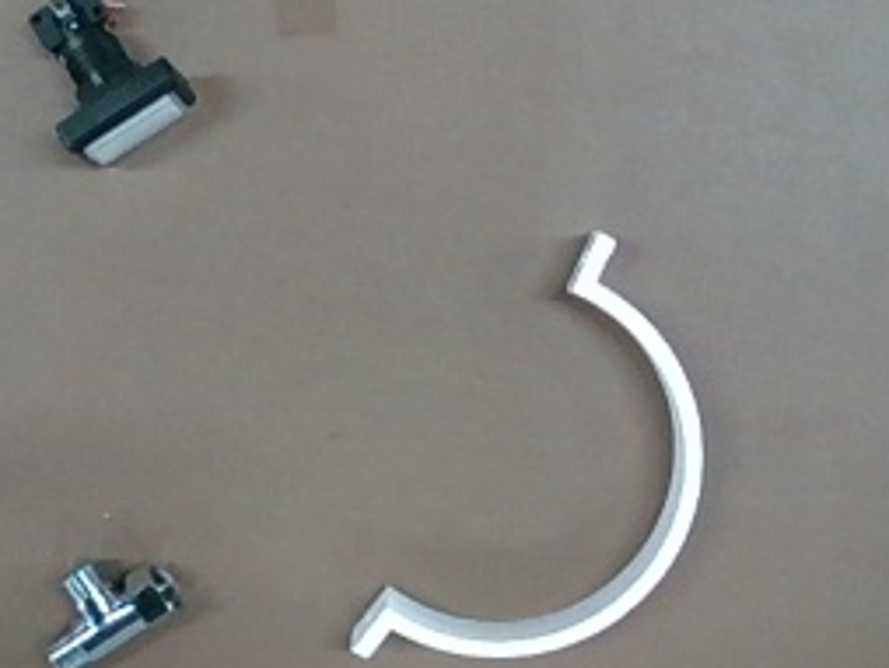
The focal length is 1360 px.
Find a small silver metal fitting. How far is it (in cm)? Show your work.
Position in the image: (127, 606)
Opposite edges: (78, 568), (125, 642)
Size in pixels = √((125 - 78)² + (642 - 568)²) = 88 px
Physical size ≈ 3.6 cm
Depth = focal length × physical size / size in pixels = 1360 × 3.6 / 88 = 55.6 cm
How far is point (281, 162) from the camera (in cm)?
53.7
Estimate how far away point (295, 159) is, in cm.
53.7
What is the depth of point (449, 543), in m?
0.559
